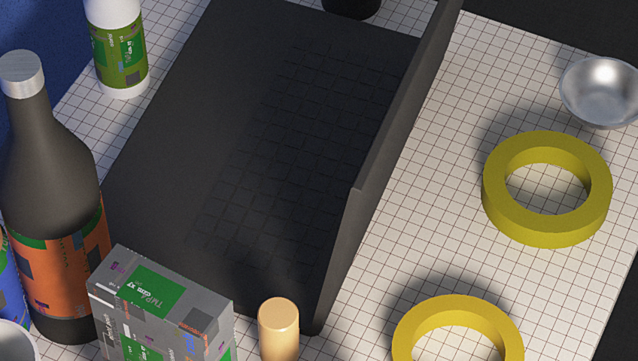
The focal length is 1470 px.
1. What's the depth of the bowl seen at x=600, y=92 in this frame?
4.5 feet
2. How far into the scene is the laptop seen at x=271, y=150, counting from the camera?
4.3 feet
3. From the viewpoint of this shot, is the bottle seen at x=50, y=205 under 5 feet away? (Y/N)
Y
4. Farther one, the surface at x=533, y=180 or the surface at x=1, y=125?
The surface at x=1, y=125
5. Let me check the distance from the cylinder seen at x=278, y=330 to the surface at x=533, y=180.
1.0 feet
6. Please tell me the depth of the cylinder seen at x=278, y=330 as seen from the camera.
3.8 feet
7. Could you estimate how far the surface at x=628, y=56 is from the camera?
8.2 feet
